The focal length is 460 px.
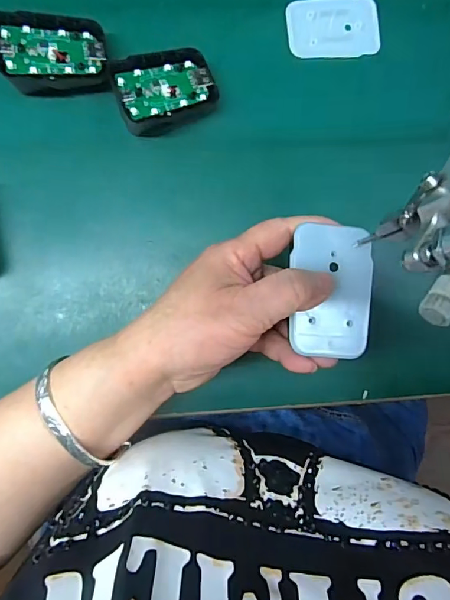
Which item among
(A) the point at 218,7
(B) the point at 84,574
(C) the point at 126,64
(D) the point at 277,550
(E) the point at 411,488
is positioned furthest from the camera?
(A) the point at 218,7

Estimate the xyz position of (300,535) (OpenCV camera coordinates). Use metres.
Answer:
(0.038, 0.118, 0.235)

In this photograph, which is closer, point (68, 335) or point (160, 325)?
point (160, 325)

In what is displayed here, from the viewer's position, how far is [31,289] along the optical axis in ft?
1.073

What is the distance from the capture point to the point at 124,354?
9.03 inches

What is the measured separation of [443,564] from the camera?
0.215 metres

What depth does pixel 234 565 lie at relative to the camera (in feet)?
0.696

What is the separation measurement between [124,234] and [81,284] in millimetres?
47

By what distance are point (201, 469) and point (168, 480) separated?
0.021 m

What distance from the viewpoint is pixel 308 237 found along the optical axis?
242mm

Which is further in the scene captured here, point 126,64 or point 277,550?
point 126,64

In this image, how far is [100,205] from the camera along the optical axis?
0.336 m

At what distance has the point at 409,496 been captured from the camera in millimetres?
254

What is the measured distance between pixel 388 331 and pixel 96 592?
0.253m

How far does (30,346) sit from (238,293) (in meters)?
0.175

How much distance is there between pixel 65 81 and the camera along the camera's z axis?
30.7 centimetres

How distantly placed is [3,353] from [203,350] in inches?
6.82

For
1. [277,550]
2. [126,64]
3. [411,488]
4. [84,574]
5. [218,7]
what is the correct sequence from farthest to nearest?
[218,7], [126,64], [411,488], [277,550], [84,574]

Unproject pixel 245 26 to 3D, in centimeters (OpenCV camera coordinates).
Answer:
(1.6, -20.7, 33.9)

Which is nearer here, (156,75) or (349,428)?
(156,75)

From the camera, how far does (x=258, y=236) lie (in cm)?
24.8

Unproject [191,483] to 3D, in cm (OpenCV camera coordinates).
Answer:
(-1.7, 9.2, 23.3)

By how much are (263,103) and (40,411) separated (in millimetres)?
260
